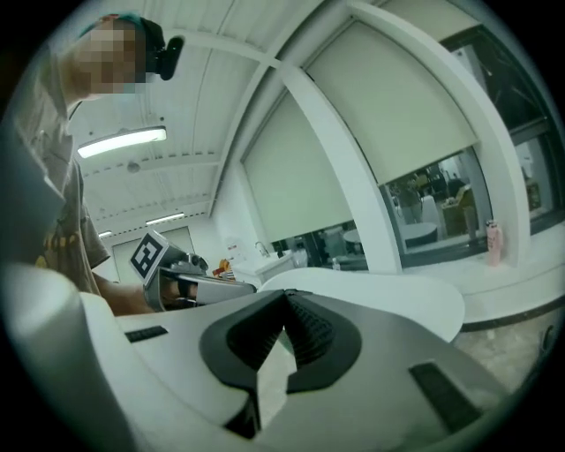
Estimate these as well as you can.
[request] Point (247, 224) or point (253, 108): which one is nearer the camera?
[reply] Point (253, 108)
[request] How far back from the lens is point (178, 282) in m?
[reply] 0.15m
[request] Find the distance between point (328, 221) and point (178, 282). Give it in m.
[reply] 1.21m
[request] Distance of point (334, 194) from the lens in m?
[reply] 1.10m
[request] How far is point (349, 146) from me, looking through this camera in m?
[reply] 0.78m
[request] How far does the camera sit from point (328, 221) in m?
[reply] 1.21m
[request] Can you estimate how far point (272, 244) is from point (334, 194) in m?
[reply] 1.41m
